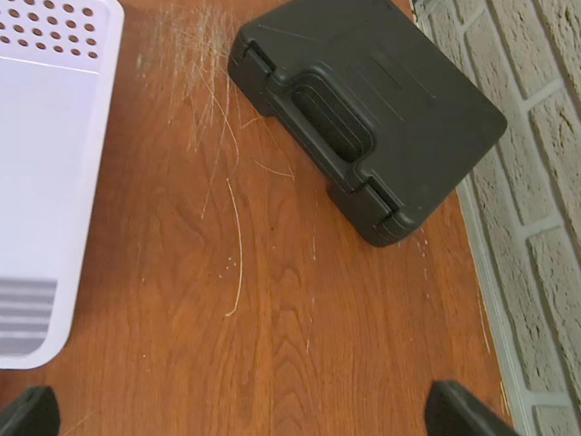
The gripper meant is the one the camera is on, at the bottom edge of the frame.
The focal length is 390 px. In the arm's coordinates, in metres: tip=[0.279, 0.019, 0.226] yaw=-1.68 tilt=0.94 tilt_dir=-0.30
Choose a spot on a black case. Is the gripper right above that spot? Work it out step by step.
Black case: at (334, 65)
Spot straight below the gripper: (171, 397)
Error right in the picture ≈ 0.116 m
Error up in the picture ≈ 0.250 m
Picture right, in the arm's axes = (cos(yaw), sin(yaw)) = (cos(-1.68), sin(-1.68)) = (-0.109, -0.994)
Picture up, in the arm's axes = (-sin(yaw), cos(yaw)) = (0.994, -0.109)
Move = error right * picture right + error up * picture up = 0.116 * (-0.109, -0.994) + 0.250 * (0.994, -0.109) = (0.236, -0.143) m
Goal = tip + move = (0.279, 0.019) + (0.236, -0.143) = (0.515, -0.124) m
Length of the move = sqrt(0.236^2 + (-0.143)^2) = 0.276 m
Lined up (within 0.02 m)? 0.276 >= 0.02, so no
